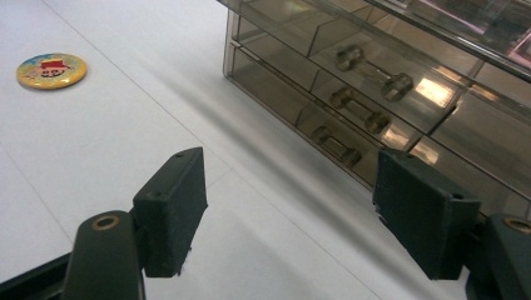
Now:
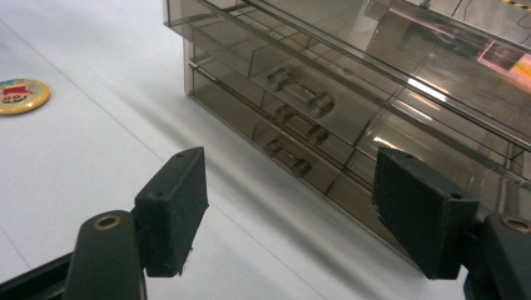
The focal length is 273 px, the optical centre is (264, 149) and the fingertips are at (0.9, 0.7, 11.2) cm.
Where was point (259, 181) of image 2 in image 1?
[303, 170]
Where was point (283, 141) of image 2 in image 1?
[332, 128]
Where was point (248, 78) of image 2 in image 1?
[307, 56]
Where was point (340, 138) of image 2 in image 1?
[412, 125]
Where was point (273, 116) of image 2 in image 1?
[323, 101]
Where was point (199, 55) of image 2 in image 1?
[246, 33]
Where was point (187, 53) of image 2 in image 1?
[230, 31]
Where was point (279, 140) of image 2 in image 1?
[328, 127]
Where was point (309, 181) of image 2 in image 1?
[357, 172]
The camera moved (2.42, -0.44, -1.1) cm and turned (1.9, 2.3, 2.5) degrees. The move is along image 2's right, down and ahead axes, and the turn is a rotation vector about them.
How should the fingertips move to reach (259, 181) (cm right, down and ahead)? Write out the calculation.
Same point in image 1: (303, 170)
Lens distortion: small
Corrected for the turn = (303, 170) rotated by (-1.9, -2.3, -2.5) degrees = (293, 178)
Disparity in x = 293 − 259 = 34 px
Pixels from centre = 293 − 264 = 29 px
Depth = (focal length × move right − pixels from centre × move ahead) / disparity = (273 × 2.42 − 29 × (-1.1)) / 34 = (660.66 − (-31.9)) / 34 = 692.56 / 34 = 20.4 cm
Right of the camera = (x − centre x) × depth / focal length = (259 − 264) × 20.4 / 273 = -0.4 cm
Down from the camera = (y − centre y) × depth / focal length = (181 − 149) × 20.4 / 273 = 2.4 cm
Offset = (right, down, depth) − fingertips = (-0.4, 2.4, 20.4) − (0.9, 0.7, 11.2) = (-1.3, 1.7, 9.2) cm
If I closed now, would that point be between the fingertips? no
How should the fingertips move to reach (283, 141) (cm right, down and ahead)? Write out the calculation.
Same point in image 1: (332, 128)
Lens distortion: small
Corrected for the turn = (332, 128) rotated by (-1.9, -2.3, -2.5) degrees = (320, 135)
Disparity in x = 320 − 283 = 37 px
Pixels from centre = 320 − 264 = 56 px
Depth = (focal length × move right − pixels from centre × move ahead) / disparity = (273 × 2.42 − 56 × (-1.1)) / 37 = (660.66 − (-61.6)) / 37 = 722.26 / 37 = 19.5 cm
Right of the camera = (x − centre x) × depth / focal length = (283 − 264) × 19.5 / 273 = 1.4 cm
Down from the camera = (y − centre y) × depth / focal length = (141 − 149) × 19.5 / 273 = -0.6 cm
Offset = (right, down, depth) − fingertips = (1.4, -0.6, 19.5) − (0.9, 0.7, 11.2) = (0.5, -1.3, 8.3) cm
If I closed now, would that point be between the fingertips? no
